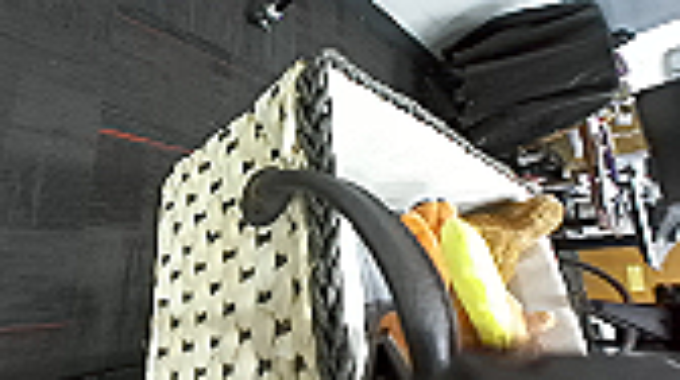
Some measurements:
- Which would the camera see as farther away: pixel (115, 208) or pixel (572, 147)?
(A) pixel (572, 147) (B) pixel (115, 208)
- (A) pixel (572, 147)
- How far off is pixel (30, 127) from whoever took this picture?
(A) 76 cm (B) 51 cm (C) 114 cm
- (A) 76 cm
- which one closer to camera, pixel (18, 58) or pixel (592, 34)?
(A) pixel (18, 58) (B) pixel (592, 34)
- (A) pixel (18, 58)
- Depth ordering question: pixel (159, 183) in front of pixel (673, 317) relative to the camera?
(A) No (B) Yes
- (A) No
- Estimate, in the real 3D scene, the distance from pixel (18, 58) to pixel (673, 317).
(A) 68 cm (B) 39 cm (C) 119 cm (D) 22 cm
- (C) 119 cm
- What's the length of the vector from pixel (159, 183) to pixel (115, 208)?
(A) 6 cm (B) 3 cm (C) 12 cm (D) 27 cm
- (C) 12 cm
